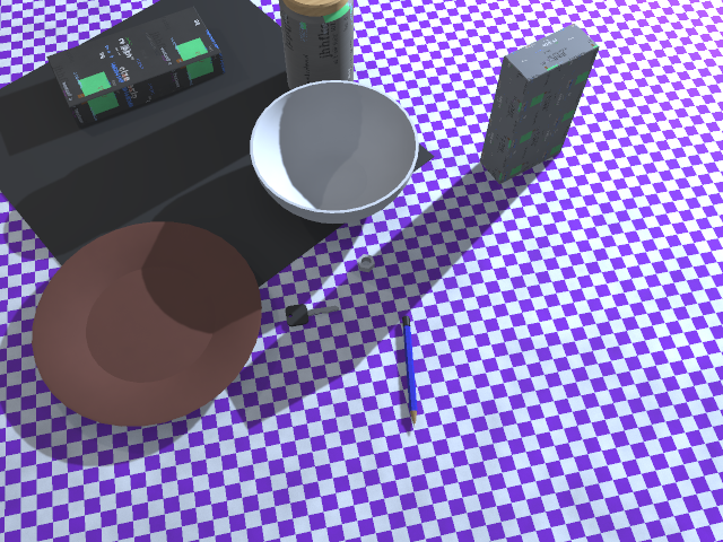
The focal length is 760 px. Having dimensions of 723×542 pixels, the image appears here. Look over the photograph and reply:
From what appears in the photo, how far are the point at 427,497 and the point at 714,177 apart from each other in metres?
0.492

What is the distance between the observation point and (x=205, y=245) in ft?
2.604

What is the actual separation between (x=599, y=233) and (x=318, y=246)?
0.997ft

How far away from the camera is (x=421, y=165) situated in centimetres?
86.4

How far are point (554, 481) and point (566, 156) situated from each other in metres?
0.376

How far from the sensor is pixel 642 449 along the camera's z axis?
70.5 cm

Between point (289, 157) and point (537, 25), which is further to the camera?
point (537, 25)

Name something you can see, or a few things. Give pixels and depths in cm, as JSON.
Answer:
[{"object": "key", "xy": [303, 314], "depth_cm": 76.7}, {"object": "plate", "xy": [146, 324], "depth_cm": 75.9}, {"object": "box", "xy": [537, 102], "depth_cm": 75.1}, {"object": "bowl", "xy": [334, 150], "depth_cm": 86.7}]

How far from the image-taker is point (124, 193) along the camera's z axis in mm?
842

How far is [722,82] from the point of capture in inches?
36.63

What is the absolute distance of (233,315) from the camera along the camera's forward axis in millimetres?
758

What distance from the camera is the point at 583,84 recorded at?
0.775m

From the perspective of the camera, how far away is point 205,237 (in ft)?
2.612

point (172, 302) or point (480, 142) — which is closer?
point (172, 302)

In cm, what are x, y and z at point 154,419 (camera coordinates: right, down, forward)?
(-19.0, 13.6, 69.8)

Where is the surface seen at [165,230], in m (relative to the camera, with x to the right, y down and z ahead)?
(-0.206, -0.042, 0.801)

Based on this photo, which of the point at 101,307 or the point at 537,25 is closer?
the point at 101,307

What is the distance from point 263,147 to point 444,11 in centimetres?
33.8
